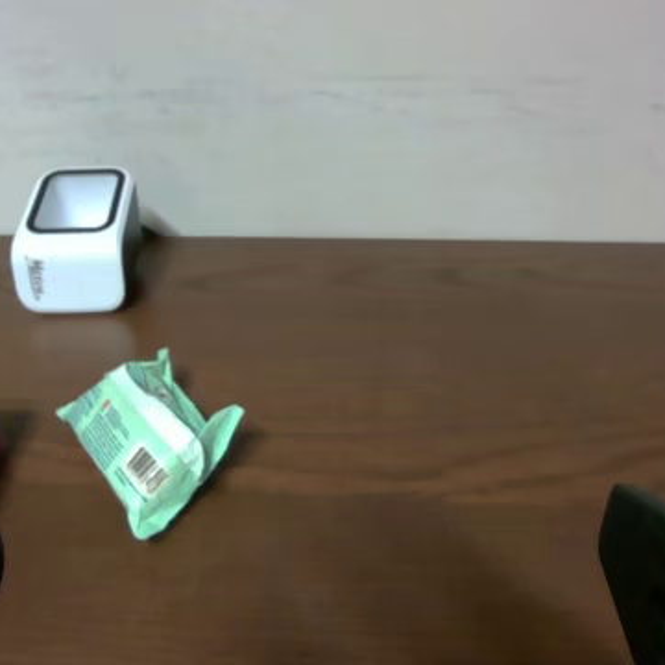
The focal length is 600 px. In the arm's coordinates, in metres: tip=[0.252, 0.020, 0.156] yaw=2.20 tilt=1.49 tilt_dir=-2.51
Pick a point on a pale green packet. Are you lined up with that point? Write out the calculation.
Pale green packet: pixel (156, 449)
Where the gripper would land if it went straight down: below the image
Error right in the image ≈ -0.072 m
Error up in the image ≈ 0.170 m
Image right, in the arm's axes = (cos(yaw), sin(yaw)) = (cos(2.20), sin(2.20)) = (-0.589, 0.808)
Image up, in the arm's axes = (-sin(yaw), cos(yaw)) = (-0.808, -0.589)
Move = error right × image right + error up × image up = -0.072 × (-0.589, 0.808) + 0.170 × (-0.808, -0.589) = (-0.095, -0.158) m
Target = tip + move = (0.252, 0.020) + (-0.095, -0.158) = (0.157, -0.138) m
Distance to move = √((-0.095)² + (-0.158)²) = 0.184 m
Lined up (within 0.02 m)? 0.184 ≥ 0.02, so no
